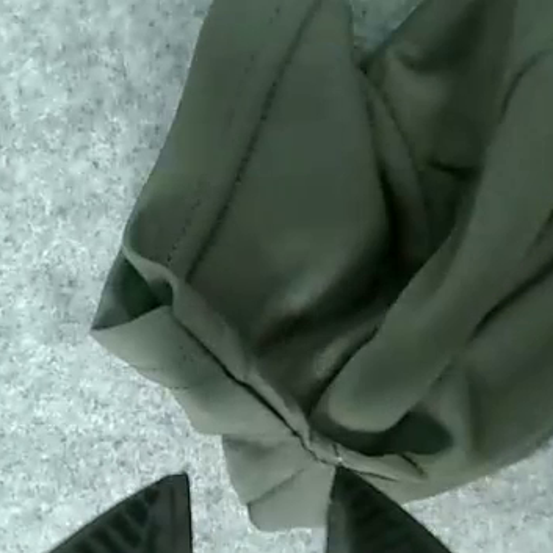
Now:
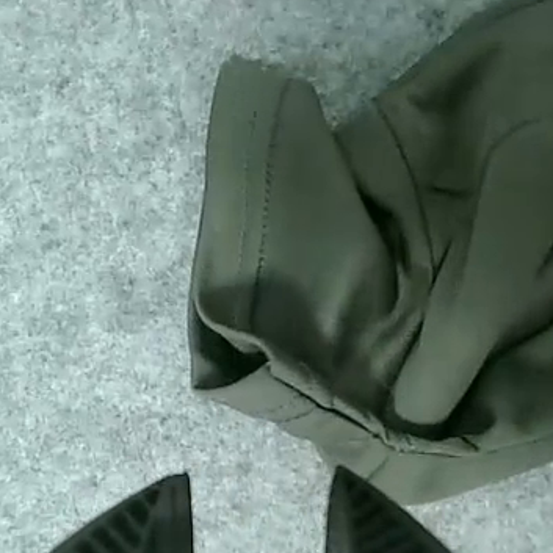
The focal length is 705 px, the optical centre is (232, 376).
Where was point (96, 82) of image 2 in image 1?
[14, 29]
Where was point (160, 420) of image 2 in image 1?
[114, 444]
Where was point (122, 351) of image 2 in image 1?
[64, 366]
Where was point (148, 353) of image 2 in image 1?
[95, 367]
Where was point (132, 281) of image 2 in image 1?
[72, 281]
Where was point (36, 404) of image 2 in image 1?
out of view
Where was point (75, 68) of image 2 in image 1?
out of view
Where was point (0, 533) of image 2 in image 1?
out of view
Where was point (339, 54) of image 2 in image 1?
out of view
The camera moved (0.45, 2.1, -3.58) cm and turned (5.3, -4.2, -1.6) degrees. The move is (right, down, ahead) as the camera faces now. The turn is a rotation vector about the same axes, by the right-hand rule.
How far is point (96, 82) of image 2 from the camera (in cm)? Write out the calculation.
In image 1: (14, 29)
Lens distortion: small
Corrected for the turn = (14, 29) rotated by (-5.3, 4.2, 1.6) degrees = (85, 107)
Disparity in y = 107 − 82 = 25 px
Pixels from centre = 107 − 376 = -269 px
Depth = (focal length × move down − pixels from centre × move ahead) ÷ disparity = (705 × 2.1 − (-269) × (-3.58)) ÷ 25 = (1480.5 − 963.02) ÷ 25 = 517.48 ÷ 25 = 20.7 cm
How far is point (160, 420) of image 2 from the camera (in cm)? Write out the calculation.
In image 1: (114, 444)
Lens distortion: small
Corrected for the turn = (114, 444) rotated by (-5.3, 4.2, 1.6) degrees = (163, 507)
Disparity in y = 507 − 420 = 87 px
Pixels from centre = 507 − 376 = 131 px
Depth = (focal length × move down − pixels from centre × move ahead) ÷ disparity = (705 × 2.1 − 131 × (-3.58)) ÷ 87 = (1480.5 − (-468.98)) ÷ 87 = 1949.48 ÷ 87 = 22.4 cm
